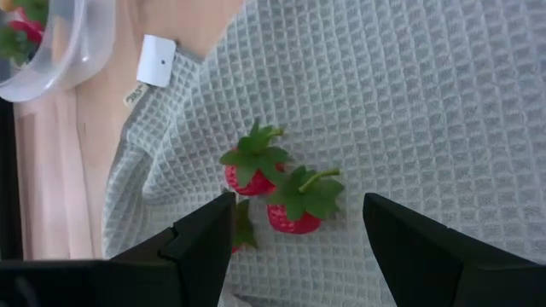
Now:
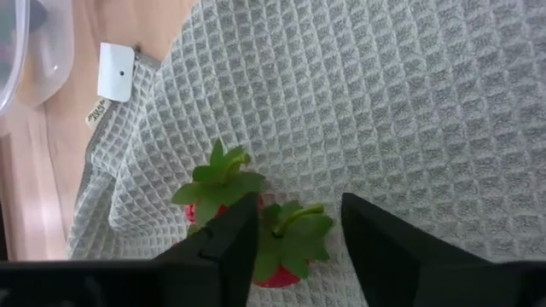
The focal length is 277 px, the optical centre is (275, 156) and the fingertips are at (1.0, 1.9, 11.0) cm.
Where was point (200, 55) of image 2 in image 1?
[241, 51]
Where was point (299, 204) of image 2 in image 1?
[316, 172]
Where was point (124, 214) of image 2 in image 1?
[160, 181]
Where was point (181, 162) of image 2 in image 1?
[216, 138]
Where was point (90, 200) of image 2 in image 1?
[125, 171]
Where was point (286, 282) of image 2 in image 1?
[305, 230]
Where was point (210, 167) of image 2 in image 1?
[250, 138]
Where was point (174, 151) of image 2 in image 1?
[211, 128]
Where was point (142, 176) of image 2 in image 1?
[182, 148]
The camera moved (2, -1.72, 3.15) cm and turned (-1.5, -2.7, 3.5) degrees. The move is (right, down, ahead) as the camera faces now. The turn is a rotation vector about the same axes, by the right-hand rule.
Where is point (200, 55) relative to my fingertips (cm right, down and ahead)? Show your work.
In image 1: (241, 51)
Lens distortion: small
Without the rotation = (241, 51) rotated by (1.5, 2.7, -3.5) degrees = (247, 45)
Disparity in x = 247 − 200 = 47 px
Pixels from centre = 247 − 275 = -28 px
Depth = (focal length × move right − pixels from centre × move ahead) ÷ disparity = (277 × 2 − (-28) × 3.15) ÷ 47 = (554 − (-88.2)) ÷ 47 = 642.2 ÷ 47 = 13.7 cm
Right of the camera = (x − centre x) × depth ÷ focal length = (200 − 275) × 13.7 ÷ 277 = -3.7 cm
Down from the camera = (y − centre y) × depth ÷ focal length = (55 − 156) × 13.7 ÷ 277 = -5.0 cm
Offset = (right, down, depth) − fingertips = (-3.7, -5.0, 13.7) − (1.0, 1.9, 11.0) = (-4.7, -6.9, 2.7) cm
Between the fingers? no
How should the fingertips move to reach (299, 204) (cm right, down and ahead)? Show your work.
In image 1: (316, 172)
Lens distortion: small
Without the rotation = (316, 172) rotated by (1.5, 2.7, -3.5) degrees = (330, 162)
Disparity in y = 162 − 204 = -42 px
Pixels from centre = 162 − 156 = 6 px
Depth = (focal length × move down − pixels from centre × move ahead) ÷ disparity = (277 × (-1.72) − 6 × 3.15) ÷ (-42) = (-476.44 − 18.9) ÷ (-42) = -495.34 ÷ (-42) = 11.8 cm
Right of the camera = (x − centre x) × depth ÷ focal length = (299 − 275) × 11.8 ÷ 277 = 1.0 cm
Down from the camera = (y − centre y) × depth ÷ focal length = (204 − 156) × 11.8 ÷ 277 = 2.0 cm
Offset = (right, down, depth) − fingertips = (1.0, 2.0, 11.8) − (1.0, 1.9, 11.0) = (0.0, 0.1, 0.8) cm
Between the fingers? maybe
